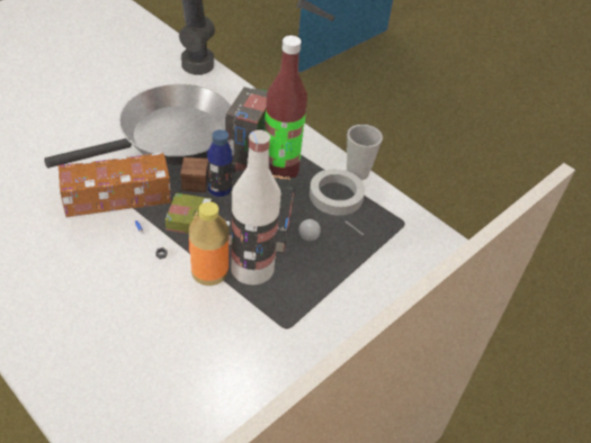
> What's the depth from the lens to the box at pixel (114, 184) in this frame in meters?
1.23 m.
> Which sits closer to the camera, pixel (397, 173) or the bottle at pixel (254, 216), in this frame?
The bottle at pixel (254, 216).
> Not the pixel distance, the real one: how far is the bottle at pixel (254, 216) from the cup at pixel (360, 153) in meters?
0.35 m.
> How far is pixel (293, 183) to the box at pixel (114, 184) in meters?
0.34 m.
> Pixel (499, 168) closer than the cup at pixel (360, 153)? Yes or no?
No.
